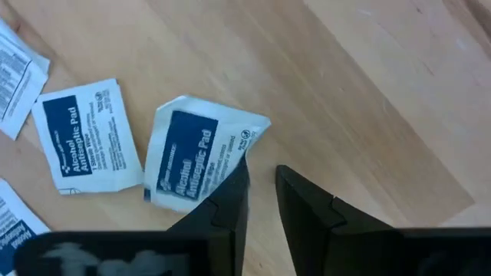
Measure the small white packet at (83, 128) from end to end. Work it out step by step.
True span ≈ 4.8 cm
Endpoints: (72, 88), (101, 192)
Span in pixels = √((101 - 72)² + (192 - 88)²) = 108 px
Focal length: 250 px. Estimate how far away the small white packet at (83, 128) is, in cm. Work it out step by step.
Depth = focal length × true span / span in pixels = 250 × 4.8 / 108 = 11.1 cm
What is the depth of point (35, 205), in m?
0.13
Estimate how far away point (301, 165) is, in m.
0.10
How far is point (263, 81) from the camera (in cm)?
9.6
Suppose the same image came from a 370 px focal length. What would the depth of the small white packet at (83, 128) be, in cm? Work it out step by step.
Depth = focal length × true span / span in pixels = 370 × 4.8 / 108 = 16.4 cm
